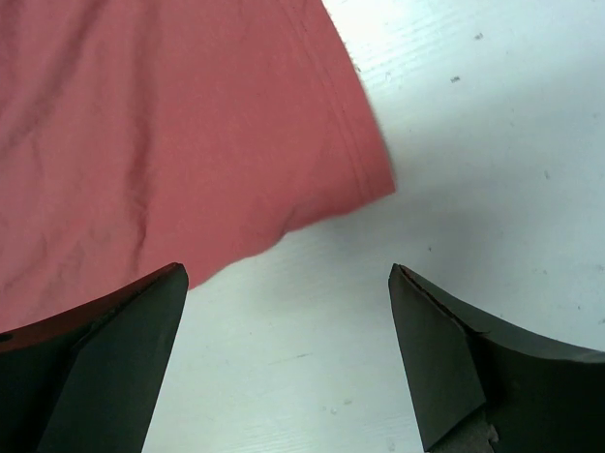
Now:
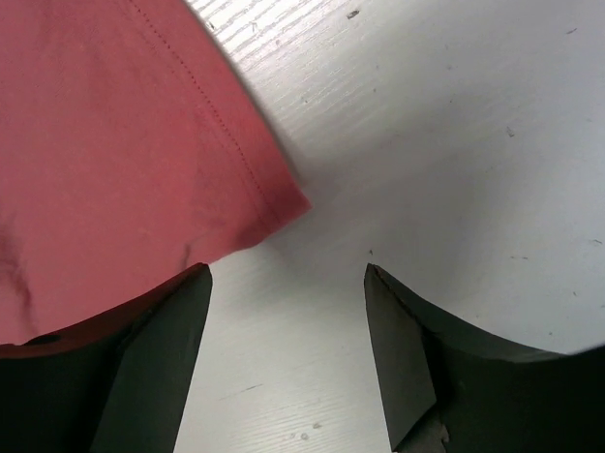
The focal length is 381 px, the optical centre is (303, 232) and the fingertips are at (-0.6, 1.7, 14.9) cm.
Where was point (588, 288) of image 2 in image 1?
[590, 305]
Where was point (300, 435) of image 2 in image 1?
[330, 409]
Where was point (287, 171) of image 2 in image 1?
[385, 161]
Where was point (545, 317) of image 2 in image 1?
[553, 325]
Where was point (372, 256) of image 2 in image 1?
[428, 253]
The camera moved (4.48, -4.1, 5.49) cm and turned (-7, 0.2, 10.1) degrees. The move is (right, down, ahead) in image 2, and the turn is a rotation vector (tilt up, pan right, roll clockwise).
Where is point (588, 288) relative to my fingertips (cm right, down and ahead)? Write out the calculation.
In image 1: (590, 305)
Lens distortion: small
With the camera's turn undone = (590, 305) rotated by (7, -0.2, -10.1) degrees = (590, 207)
Disparity in y = 207 - 288 = -81 px
Pixels from centre = 207 - 232 = -25 px
Depth = (focal length · move down - pixels from centre · move ahead) / disparity = (381 · (-4.1) - (-25) · 5.49) / (-81) = (-1562.1 - (-137.25)) / (-81) = -1424.85 / (-81) = 17.6 cm
Right of the camera ≈ 13.4 cm
Down from the camera ≈ 2.6 cm
From the fingertips = (right, down, depth) - fingertips = (13.4, 2.6, 17.6) - (-0.6, 1.7, 14.9) = (14.0, 0.9, 2.7) cm
Between the fingers? no
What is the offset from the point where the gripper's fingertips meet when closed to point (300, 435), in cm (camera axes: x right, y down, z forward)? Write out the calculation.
In image 1: (330, 409)
Lens distortion: small
With the camera's turn undone = (330, 409) rotated by (7, -0.2, -10.1) degrees = (353, 348)
Disparity in y = 348 - 435 = -87 px
Pixels from centre = 348 - 232 = 116 px
Depth = (focal length · move down - pixels from centre · move ahead) / disparity = (381 · (-4.1) - 116 · 5.49) / (-87) = (-1562.1 - 636.84) / (-87) = -2198.94 / (-87) = 25.3 cm
Right of the camera = (x - centre x) · depth / focal length = (300 - 303) · 25.3 / 381 = -0.2 cm
Down from the camera = (y - centre y) · depth / focal length = (435 - 232) · 25.3 / 381 = 13.5 cm
From the fingertips = (right, down, depth) - fingertips = (-0.2, 13.5, 25.3) - (-0.6, 1.7, 14.9) = (0.4, 11.8, 10.4) cm
Between the fingers? no
